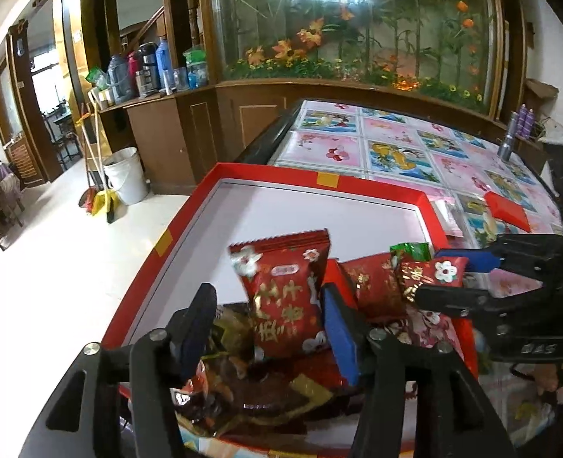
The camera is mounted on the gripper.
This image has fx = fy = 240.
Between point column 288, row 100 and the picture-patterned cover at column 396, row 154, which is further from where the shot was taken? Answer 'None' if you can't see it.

point column 288, row 100

